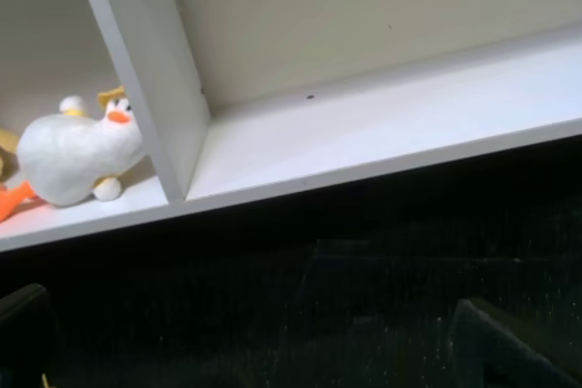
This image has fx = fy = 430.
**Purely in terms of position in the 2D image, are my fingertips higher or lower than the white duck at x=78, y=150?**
The fingertips are lower in the 2D image.

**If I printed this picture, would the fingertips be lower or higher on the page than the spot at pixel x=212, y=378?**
In the picture, the fingertips appear higher than the spot at pixel x=212, y=378.

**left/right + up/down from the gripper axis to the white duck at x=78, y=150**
It's 14.5 cm to the left and 7.5 cm down in the gripper's frame.

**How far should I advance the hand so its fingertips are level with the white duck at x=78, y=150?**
Roughly 22.5 cm ahead of the tips.

